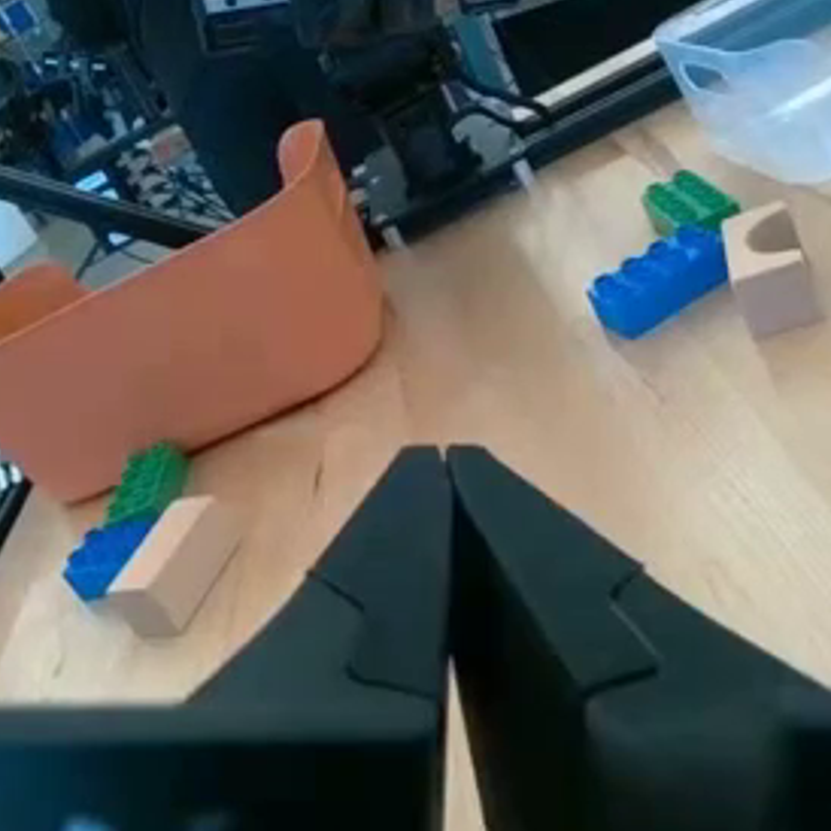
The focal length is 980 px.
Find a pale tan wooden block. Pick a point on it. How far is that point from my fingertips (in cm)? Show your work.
Where the fingertips would meet: at (452, 486), depth ~ 10.9 cm
Pale tan wooden block: at (159, 589), depth ~ 43.1 cm
Ahead = object depth - fingertip depth = 43.1 - 10.9 = 32.2 cm
Right of the fingertips ~ -9.8 cm
Down from the fingertips ~ 10.1 cm
Total distance = sqrt(ahead**2 + right**2 + down**2) = sqrt(32.2**2 + (-9.8)**2 + 10.1**2) = 35.1 cm
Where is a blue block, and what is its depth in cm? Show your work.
Location: (656, 283)
Opposite edges: (602, 318), (720, 244)
Size in the image = sqrt((720 - 602)**2 + (318 - 244)**2) = 139 px
Actual size ~ 6.4 cm
Distance = focal length * actual size / size in the image = 980 * 6.4 / 139 = 45.1 cm
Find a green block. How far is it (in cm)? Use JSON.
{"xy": [159, 465], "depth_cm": 54.9}
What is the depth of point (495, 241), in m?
0.640
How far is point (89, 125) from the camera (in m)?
2.217
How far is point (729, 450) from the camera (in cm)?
35.8
